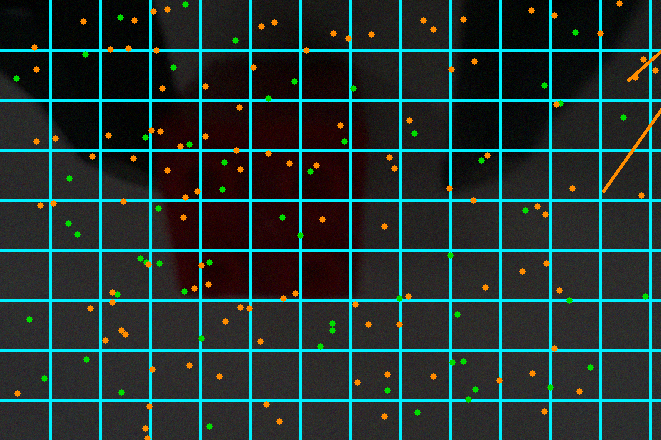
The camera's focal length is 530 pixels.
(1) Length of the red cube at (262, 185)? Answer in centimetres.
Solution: Approximately 4.4 centimetres.
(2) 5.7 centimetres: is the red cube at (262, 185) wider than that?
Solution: No.
